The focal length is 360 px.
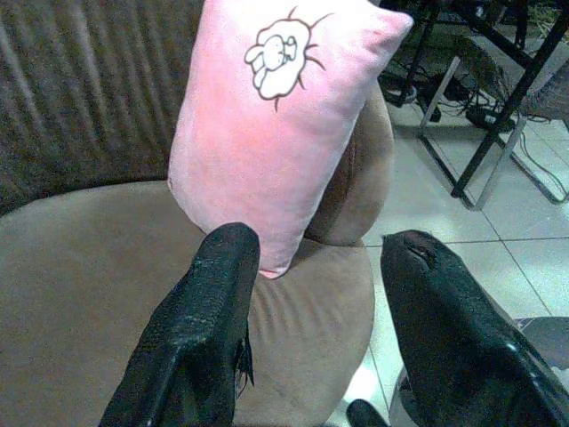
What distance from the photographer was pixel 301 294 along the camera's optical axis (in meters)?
0.55

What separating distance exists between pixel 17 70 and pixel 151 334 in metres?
0.62

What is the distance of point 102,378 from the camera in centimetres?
43.6

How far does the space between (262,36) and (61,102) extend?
355 mm

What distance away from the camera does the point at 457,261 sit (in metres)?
0.08

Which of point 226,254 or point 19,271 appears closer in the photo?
point 226,254

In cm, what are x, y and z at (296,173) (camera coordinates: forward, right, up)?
(43.3, 1.2, 4.6)

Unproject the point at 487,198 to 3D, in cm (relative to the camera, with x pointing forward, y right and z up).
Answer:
(121.2, 67.6, 4.7)

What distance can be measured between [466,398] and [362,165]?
0.49 m

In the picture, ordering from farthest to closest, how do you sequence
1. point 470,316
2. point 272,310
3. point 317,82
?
point 272,310, point 317,82, point 470,316

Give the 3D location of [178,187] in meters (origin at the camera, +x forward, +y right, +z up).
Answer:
(0.556, -0.166, 0.039)

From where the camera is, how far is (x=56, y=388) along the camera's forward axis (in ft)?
1.39

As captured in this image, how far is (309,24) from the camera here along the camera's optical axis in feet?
1.22

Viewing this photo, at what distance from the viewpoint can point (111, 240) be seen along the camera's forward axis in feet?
1.88

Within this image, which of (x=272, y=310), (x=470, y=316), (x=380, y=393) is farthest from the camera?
(x=380, y=393)

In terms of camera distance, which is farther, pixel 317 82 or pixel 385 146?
pixel 385 146

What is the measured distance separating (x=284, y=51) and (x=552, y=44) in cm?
87.3

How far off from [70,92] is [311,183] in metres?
0.41

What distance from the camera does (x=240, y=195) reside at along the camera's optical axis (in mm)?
473

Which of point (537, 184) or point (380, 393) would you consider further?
point (537, 184)

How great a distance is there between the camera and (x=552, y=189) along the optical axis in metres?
1.33

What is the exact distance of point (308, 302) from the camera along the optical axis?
21.29 inches
